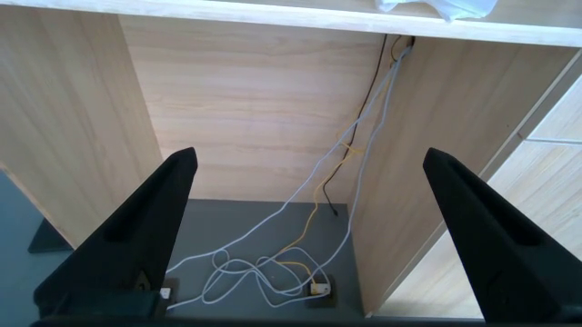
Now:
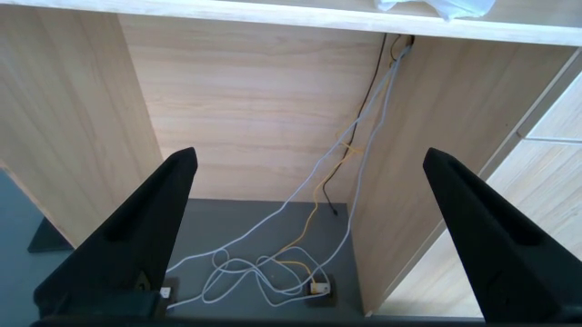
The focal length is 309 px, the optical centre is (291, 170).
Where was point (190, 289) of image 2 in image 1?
[190, 289]
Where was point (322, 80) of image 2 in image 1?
[322, 80]
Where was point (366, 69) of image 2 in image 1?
[367, 70]
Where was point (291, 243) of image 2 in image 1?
[291, 244]
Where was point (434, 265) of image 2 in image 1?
[434, 266]
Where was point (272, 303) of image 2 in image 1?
[272, 304]
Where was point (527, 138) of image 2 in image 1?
[529, 139]
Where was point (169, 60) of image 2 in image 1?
[169, 60]
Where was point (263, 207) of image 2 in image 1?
[262, 208]
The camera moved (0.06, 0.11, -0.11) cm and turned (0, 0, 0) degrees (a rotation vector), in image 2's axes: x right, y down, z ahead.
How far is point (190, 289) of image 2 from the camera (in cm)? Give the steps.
Same point in image 1: (190, 289)
Lens distortion: small
Without the rotation = (190, 289) rotated by (0, 0, 0) degrees = (190, 289)
Parallax in x = 190 - 190 = 0 px, too small to triangulate
Depth ~ 102.5 cm
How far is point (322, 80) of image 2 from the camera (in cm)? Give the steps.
Same point in image 1: (322, 80)
Lens distortion: small
Without the rotation = (322, 80) rotated by (0, 0, 0) degrees = (322, 80)
Parallax in x = 322 - 322 = 0 px, too small to triangulate
Depth ~ 87.1 cm
